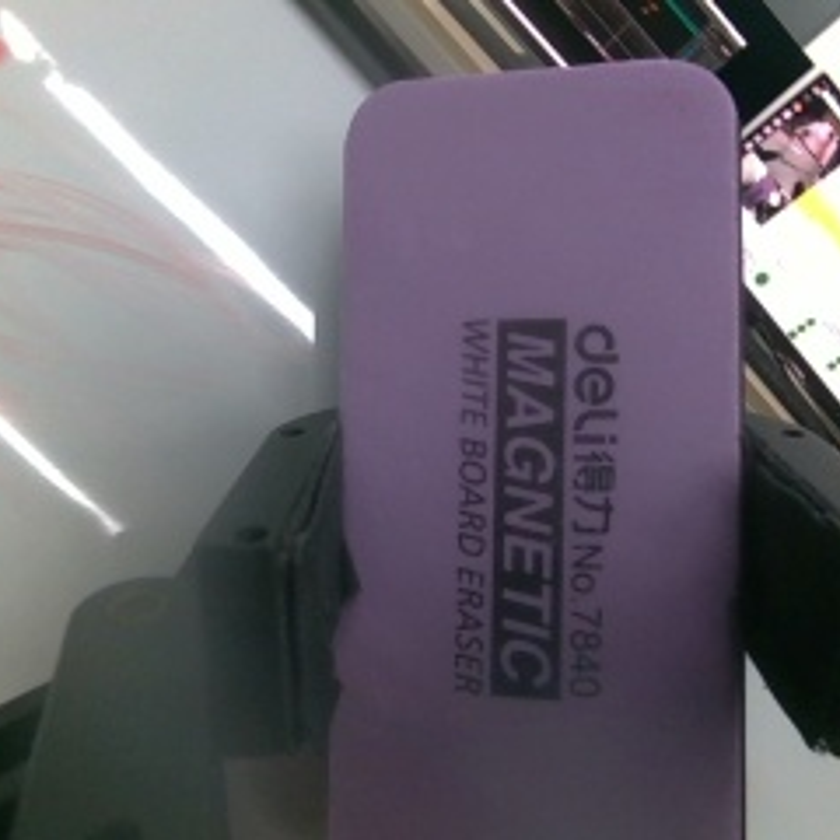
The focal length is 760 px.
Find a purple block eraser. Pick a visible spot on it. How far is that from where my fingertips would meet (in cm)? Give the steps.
Where the fingertips would meet: at (524, 463), depth ≈ 11.2 cm
Purple block eraser: at (540, 722), depth ≈ 8.4 cm
Ahead = object depth − fingertip depth = 8.4 − 11.2 = -2.8 cm
Right of the fingertips ≈ 0.0 cm
Down from the fingertips ≈ 2.7 cm
Distance = √(ahead² + right² + down²) = √((-2.8)² + 0.0² + 2.7²) = 3.9 cm
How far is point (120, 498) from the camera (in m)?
0.109
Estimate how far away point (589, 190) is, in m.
0.083
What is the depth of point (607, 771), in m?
0.083
